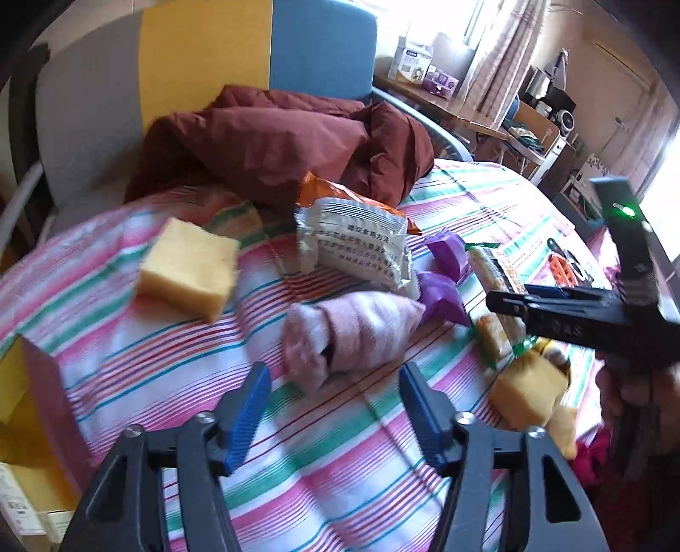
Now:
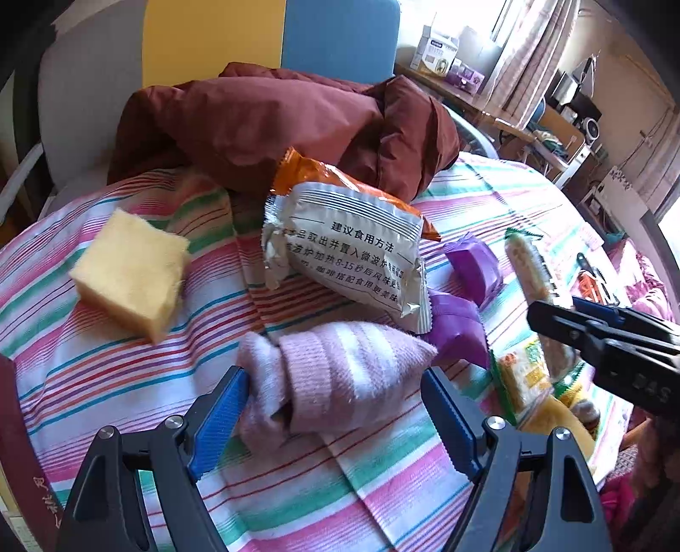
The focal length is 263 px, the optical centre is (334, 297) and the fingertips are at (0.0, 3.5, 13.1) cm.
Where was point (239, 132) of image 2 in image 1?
[265, 157]
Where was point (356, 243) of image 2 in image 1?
[364, 238]
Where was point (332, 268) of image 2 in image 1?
[349, 255]
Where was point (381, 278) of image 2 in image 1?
[382, 261]
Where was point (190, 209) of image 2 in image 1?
[224, 219]
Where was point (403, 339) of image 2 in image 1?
[402, 301]
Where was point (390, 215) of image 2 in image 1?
[385, 218]
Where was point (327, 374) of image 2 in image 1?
[355, 320]
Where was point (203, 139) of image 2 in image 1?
[234, 162]
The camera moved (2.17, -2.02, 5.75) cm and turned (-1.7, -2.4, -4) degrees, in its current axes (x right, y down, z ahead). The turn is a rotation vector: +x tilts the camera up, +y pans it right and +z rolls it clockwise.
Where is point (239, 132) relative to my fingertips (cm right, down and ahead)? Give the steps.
Same point in image 1: (265, 157)
Lens distortion: too large to triangulate
Estimated depth ≈ 15.1 cm
Right of the camera ≈ -6.8 cm
Down from the camera ≈ -11.7 cm
Offset = (right, down, depth) - fingertips = (-6.8, -11.7, 15.1) - (0.0, 3.5, 13.1) = (-6.8, -15.2, 2.0) cm
If I closed now, would that point be between the fingertips? no
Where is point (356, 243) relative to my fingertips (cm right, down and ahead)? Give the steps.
Same point in image 1: (364, 238)
Lens distortion: small
Corrected for the turn = (364, 238) rotated by (1.7, 2.4, 4) degrees = (380, 232)
Parallax in x = 380 - 356 = 24 px
Pixels from centre = 380 - 334 = 46 px
Depth = (focal length × move right - pixels from centre × move ahead) / parallax = (263 × 2.17 - 46 × 5.75) / 24 = (570.71 - 264.5) / 24 = 306.21 / 24 = 12.8 cm
Right of the camera = (x - centre x) × depth / focal length = (356 - 334) × 12.8 / 263 = 1.1 cm
Down from the camera = (y - centre y) × depth / focal length = (243 - 297) × 12.8 / 263 = -2.6 cm
Offset = (right, down, depth) - fingertips = (1.1, -2.6, 12.8) - (0.0, 3.5, 13.1) = (1.1, -6.1, -0.3) cm
If I closed now, would that point be between the fingertips? no
